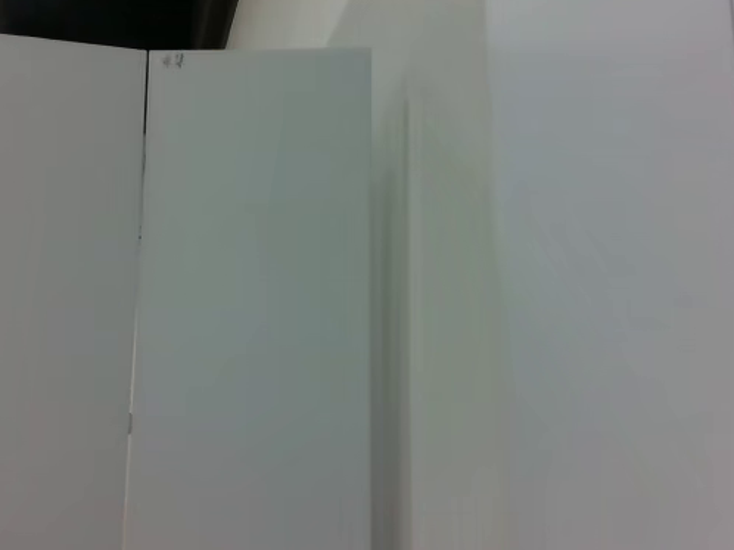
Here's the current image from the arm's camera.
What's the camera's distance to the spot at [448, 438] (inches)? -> 39.9 in
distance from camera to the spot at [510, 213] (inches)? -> 34.4 in
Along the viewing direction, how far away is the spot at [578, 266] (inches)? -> 29.5 in
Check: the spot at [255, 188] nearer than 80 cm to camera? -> no
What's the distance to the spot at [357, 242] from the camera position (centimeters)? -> 132.1 cm
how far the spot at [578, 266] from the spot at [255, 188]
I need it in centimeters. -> 70.3 cm
